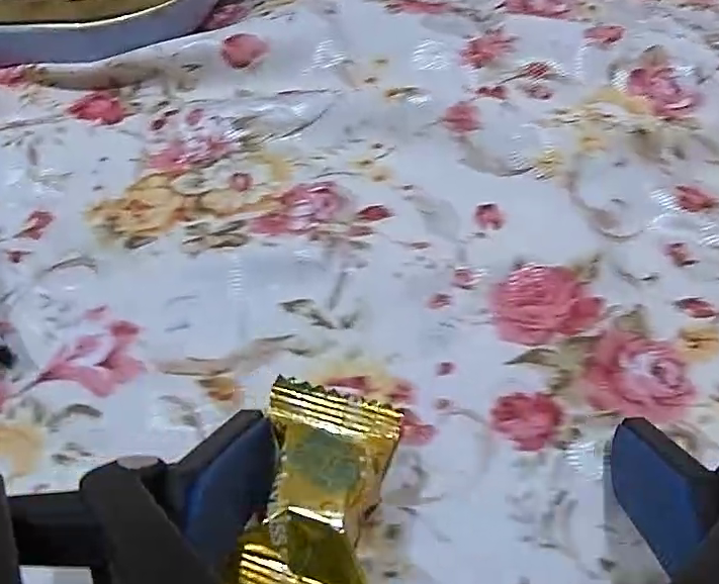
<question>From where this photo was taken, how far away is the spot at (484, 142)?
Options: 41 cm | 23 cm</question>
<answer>23 cm</answer>
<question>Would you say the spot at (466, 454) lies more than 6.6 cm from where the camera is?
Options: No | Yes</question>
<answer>Yes</answer>
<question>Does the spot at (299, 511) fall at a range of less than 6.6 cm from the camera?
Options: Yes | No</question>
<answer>No</answer>
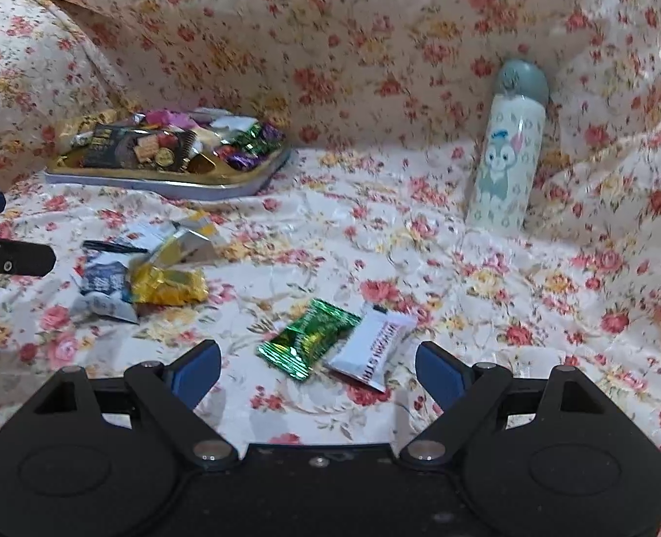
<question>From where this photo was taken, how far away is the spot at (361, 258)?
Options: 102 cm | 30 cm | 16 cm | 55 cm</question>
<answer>30 cm</answer>
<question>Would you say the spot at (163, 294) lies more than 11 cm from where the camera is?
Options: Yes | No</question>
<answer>Yes</answer>
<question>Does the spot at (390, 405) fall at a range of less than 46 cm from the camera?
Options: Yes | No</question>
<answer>Yes</answer>
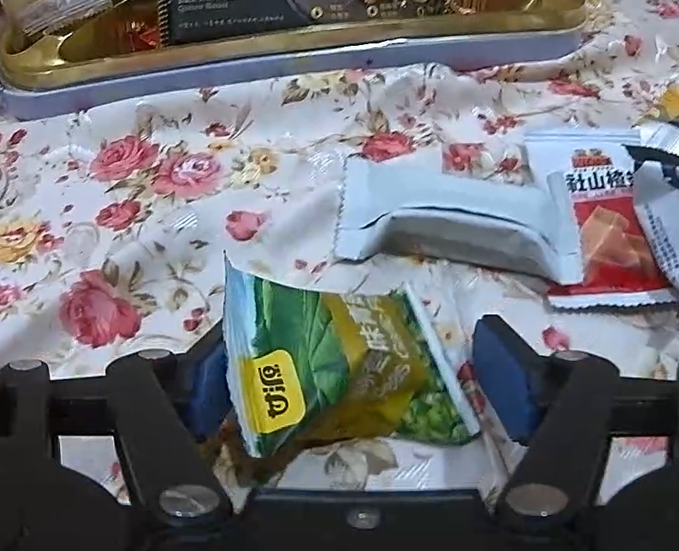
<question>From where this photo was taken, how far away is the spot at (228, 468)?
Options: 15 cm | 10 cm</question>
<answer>15 cm</answer>
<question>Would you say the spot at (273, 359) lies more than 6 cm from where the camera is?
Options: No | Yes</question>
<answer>Yes</answer>
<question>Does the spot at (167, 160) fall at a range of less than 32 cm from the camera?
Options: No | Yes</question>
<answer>Yes</answer>
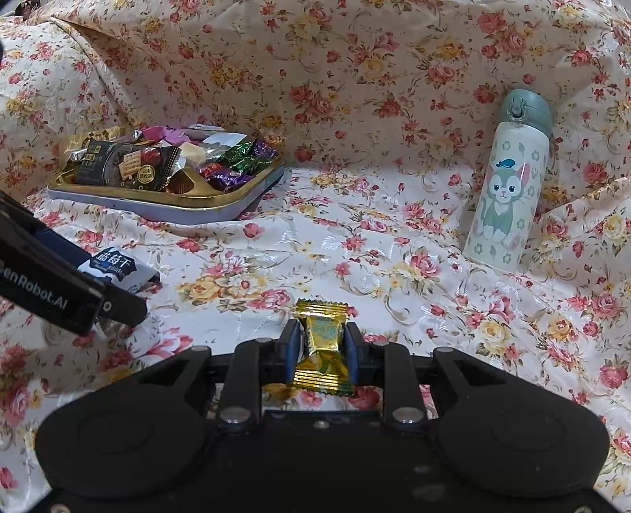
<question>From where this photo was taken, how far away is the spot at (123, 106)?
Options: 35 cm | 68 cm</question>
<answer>35 cm</answer>
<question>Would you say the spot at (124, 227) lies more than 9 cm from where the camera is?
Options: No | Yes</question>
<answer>Yes</answer>
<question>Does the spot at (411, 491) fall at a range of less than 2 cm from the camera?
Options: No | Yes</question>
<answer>No</answer>
